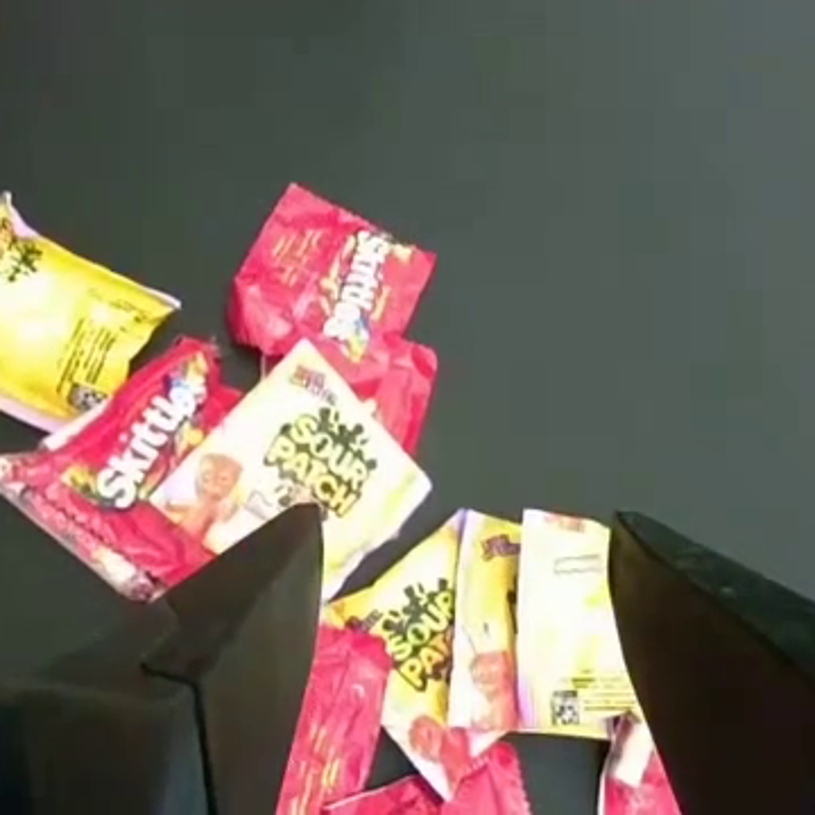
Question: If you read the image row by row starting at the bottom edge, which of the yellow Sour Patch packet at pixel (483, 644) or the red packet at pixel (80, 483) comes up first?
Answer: The yellow Sour Patch packet

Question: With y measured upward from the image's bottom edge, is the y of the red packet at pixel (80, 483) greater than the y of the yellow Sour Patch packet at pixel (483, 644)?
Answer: Yes

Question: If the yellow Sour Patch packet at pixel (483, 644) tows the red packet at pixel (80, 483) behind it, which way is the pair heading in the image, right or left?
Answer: Right

